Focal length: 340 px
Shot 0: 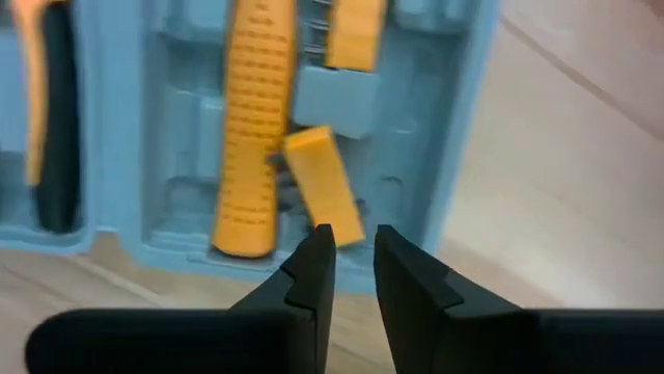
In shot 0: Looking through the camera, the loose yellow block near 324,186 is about 12.7 cm away.
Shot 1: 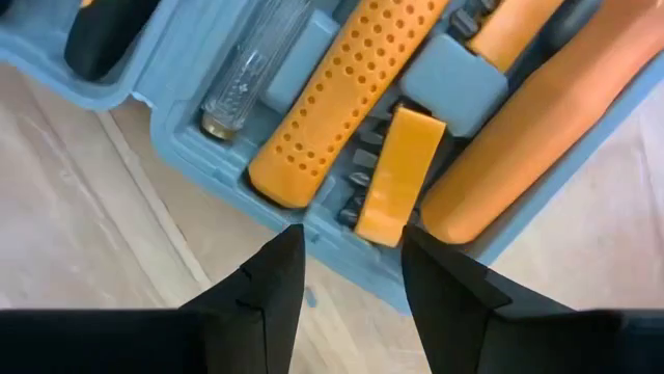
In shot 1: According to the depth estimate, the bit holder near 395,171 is 11.4 cm from the camera.
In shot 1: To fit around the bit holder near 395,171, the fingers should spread 1.7 cm.
